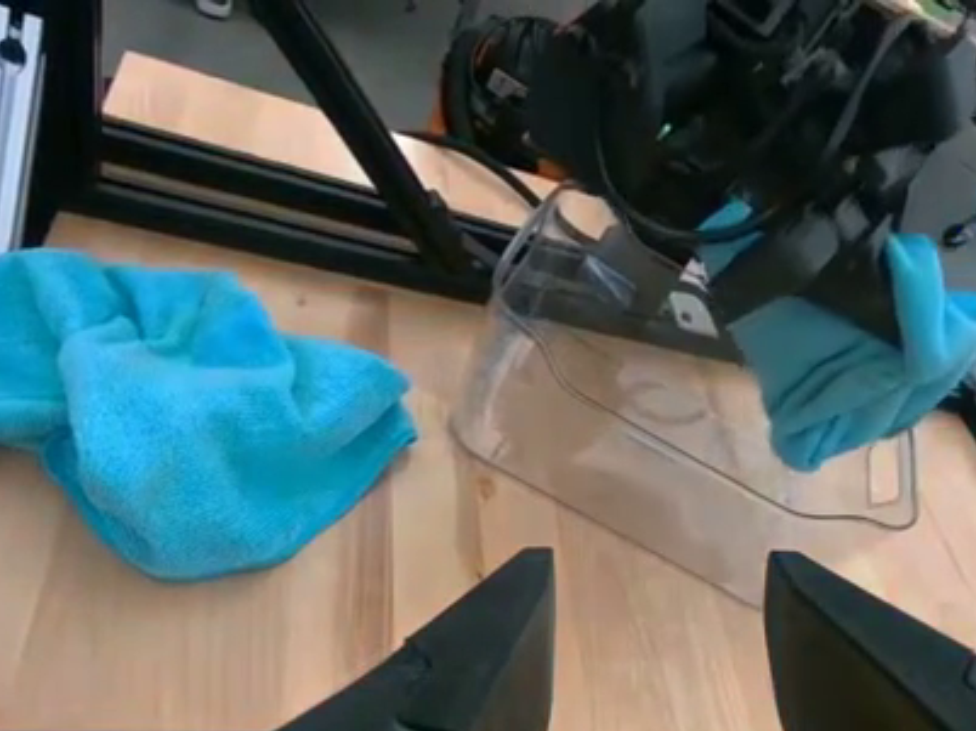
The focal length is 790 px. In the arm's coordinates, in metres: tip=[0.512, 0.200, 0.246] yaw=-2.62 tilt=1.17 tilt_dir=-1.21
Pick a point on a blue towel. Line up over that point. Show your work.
Blue towel: pixel (212, 428)
Going straight down, the gripper lands: below the image
Offset right in the image ≈ -0.109 m
Offset up in the image ≈ 0.160 m
Image right, in the arm's axes = (cos(yaw), sin(yaw)) = (cos(-2.62), sin(-2.62)) = (-0.867, -0.498)
Image up, in the arm's axes = (-sin(yaw), cos(yaw)) = (0.498, -0.867)
Move = offset right × image right + offset up × image up = -0.109 × (-0.867, -0.498) + 0.160 × (0.498, -0.867) = (0.174, -0.084) m
New position = tip + move = (0.512, 0.200) + (0.174, -0.084) = (0.686, 0.116) m
Distance to move = √(0.174² + (-0.084)²) = 0.193 m
Already lined up (within 0.02 m)? 0.193 ≥ 0.02, so no
